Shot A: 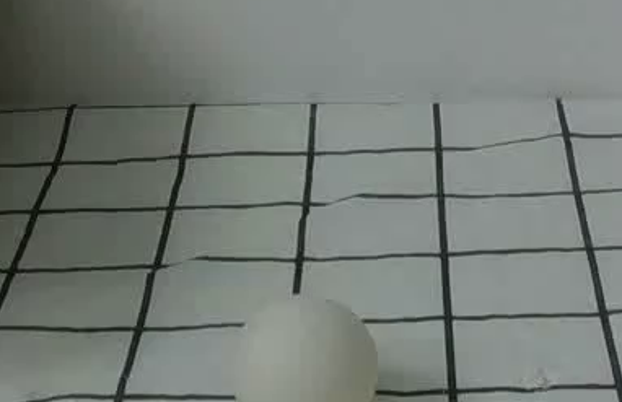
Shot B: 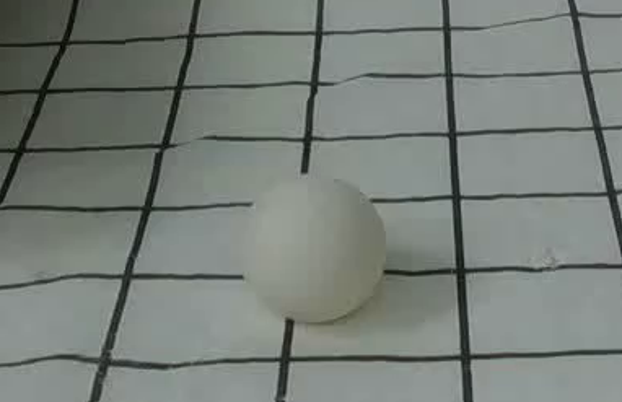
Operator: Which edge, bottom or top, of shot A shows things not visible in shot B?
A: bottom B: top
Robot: B: top
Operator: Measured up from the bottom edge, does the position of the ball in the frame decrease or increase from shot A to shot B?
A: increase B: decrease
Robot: A: increase
